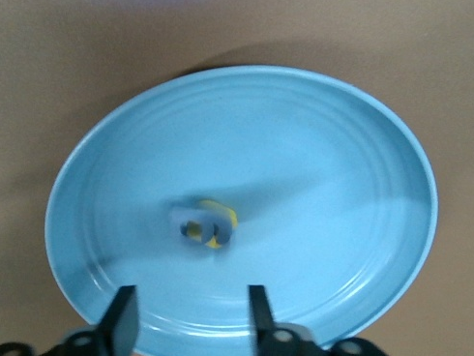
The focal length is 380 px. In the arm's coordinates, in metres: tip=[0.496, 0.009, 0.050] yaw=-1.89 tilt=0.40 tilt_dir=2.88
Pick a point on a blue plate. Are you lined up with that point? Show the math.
Blue plate: pixel (340, 174)
Going straight down, the gripper lands at: (193, 235)
Gap right in the picture ≈ 0.078 m
Gap up in the picture ≈ 0.032 m
Picture right, in the arm's axes = (cos(yaw), sin(yaw)) = (cos(-1.89), sin(-1.89)) = (-0.314, -0.949)
Picture up, in the arm's axes = (-sin(yaw), cos(yaw)) = (0.949, -0.314)
Move = gap right · picture right + gap up · picture up = 0.078 · (-0.314, -0.949) + 0.032 · (0.949, -0.314) = (0.006, -0.084) m
Target = tip + move = (0.496, 0.009) + (0.006, -0.084) = (0.502, -0.075) m
Length of the move = √(0.006² + (-0.084)²) = 0.084 m
Lined up (within 0.02 m)? 0.084 ≥ 0.02, so no
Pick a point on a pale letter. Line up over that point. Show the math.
Pale letter: pixel (192, 223)
Going straight down, the gripper lands at: (193, 235)
Gap right in the picture ≈ 0.000 m
Gap up in the picture ≈ 0.006 m
Picture right, in the arm's axes = (cos(yaw), sin(yaw)) = (cos(-1.89), sin(-1.89)) = (-0.314, -0.949)
Picture up, in the arm's axes = (-sin(yaw), cos(yaw)) = (0.949, -0.314)
Move = gap right · picture right + gap up · picture up = 0.000 · (-0.314, -0.949) + 0.006 · (0.949, -0.314) = (0.006, -0.002) m
Target = tip + move = (0.496, 0.009) + (0.006, -0.002) = (0.502, 0.007) m
Length of the move = √(0.006² + (-0.002)²) = 0.006 m
Lined up already (within 0.02 m)? 0.006 < 0.02, so yes
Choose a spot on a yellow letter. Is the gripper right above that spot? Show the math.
Yellow letter: pixel (217, 219)
Going straight down, the gripper lands at: (193, 235)
Gap right in the picture ≈ 0.013 m
Gap up in the picture ≈ 0.012 m
Picture right, in the arm's axes = (cos(yaw), sin(yaw)) = (cos(-1.89), sin(-1.89)) = (-0.314, -0.949)
Picture up, in the arm's axes = (-sin(yaw), cos(yaw)) = (0.949, -0.314)
Move = gap right · picture right + gap up · picture up = 0.013 · (-0.314, -0.949) + 0.012 · (0.949, -0.314) = (0.007, -0.016) m
Target = tip + move = (0.496, 0.009) + (0.007, -0.016) = (0.503, -0.007) m
Length of the move = √(0.007² + (-0.016)²) = 0.017 m
Lined up (within 0.02 m)? 0.017 < 0.02, so yes
